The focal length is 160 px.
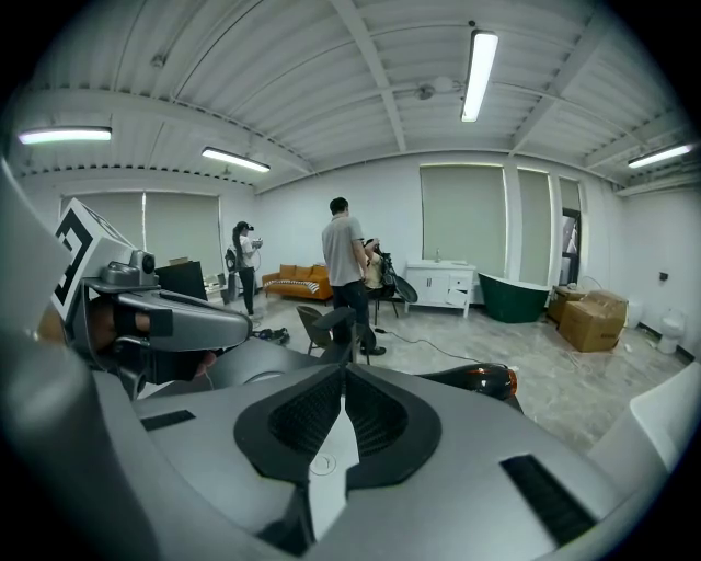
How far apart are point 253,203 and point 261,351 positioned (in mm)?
4513

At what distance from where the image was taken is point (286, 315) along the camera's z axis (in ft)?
8.706

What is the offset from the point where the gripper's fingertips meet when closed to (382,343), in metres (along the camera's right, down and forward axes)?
(0.398, 0.659, 1.703)

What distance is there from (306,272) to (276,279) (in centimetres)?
76.7

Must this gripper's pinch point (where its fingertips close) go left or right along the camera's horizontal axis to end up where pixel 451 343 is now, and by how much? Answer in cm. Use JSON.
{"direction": "right", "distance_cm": 119.0}

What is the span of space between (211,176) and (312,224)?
2548 millimetres

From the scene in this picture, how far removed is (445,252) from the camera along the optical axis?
8.701 feet

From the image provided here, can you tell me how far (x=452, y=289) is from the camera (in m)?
2.216

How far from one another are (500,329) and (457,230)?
171.1 centimetres

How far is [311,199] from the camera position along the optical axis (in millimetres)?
3330

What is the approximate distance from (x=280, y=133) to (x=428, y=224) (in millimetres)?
2791

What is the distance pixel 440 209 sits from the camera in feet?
8.327

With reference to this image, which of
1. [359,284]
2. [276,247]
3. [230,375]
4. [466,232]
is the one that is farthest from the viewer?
[276,247]

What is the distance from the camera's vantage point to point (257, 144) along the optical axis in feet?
6.063

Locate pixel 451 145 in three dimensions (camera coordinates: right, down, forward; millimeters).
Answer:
(1652, -2182, 1951)

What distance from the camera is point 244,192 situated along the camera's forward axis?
136.12 inches

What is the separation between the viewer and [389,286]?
84.44 inches

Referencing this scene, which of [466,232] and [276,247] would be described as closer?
[466,232]

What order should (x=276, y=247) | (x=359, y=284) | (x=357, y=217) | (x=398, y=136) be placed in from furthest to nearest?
(x=276, y=247)
(x=357, y=217)
(x=398, y=136)
(x=359, y=284)

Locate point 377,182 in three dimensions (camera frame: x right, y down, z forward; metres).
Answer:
(0.538, -1.853, 2.812)

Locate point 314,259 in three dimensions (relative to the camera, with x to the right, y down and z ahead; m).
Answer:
(-0.736, -0.486, 3.560)

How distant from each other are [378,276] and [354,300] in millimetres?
706

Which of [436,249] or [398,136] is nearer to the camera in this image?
[398,136]

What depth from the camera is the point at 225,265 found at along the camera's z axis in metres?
3.419

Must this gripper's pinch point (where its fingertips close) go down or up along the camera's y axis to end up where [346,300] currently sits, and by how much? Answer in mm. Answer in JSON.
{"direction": "down", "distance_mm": 132}

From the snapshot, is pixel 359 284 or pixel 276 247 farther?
pixel 276 247

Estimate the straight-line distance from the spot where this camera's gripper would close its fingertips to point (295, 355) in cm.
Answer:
45.6
